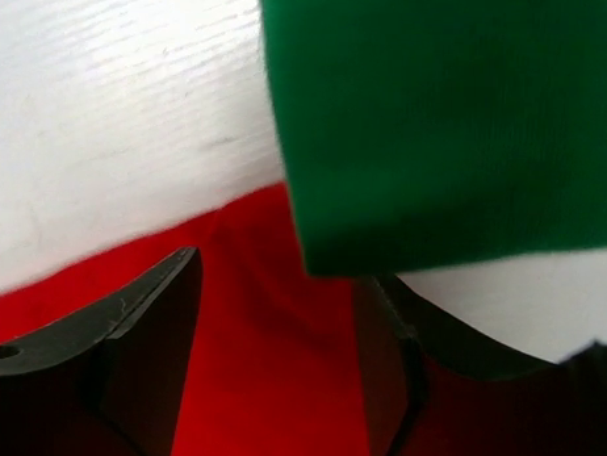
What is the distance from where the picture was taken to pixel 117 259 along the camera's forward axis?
17.3 centimetres

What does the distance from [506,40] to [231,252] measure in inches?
4.46

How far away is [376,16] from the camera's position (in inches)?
2.90

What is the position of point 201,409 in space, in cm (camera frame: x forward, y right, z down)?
(19.0, -3.7, 6.6)

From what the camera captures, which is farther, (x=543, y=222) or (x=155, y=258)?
(x=155, y=258)

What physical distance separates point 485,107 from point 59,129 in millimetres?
134

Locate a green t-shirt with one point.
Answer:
(481, 58)

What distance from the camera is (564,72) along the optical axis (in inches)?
2.95

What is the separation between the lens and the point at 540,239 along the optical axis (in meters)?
0.09

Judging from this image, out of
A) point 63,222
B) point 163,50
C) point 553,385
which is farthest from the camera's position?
point 63,222

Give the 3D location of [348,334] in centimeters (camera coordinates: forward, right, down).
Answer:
(17.4, 1.5, 3.6)

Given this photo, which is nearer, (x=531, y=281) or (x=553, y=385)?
(x=553, y=385)

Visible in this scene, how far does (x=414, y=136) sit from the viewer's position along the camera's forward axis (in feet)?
0.26

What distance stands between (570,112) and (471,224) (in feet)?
0.07

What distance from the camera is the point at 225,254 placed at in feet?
0.55

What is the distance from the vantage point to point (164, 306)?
112mm

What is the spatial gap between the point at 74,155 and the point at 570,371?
157mm

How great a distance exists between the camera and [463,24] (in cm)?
7.3
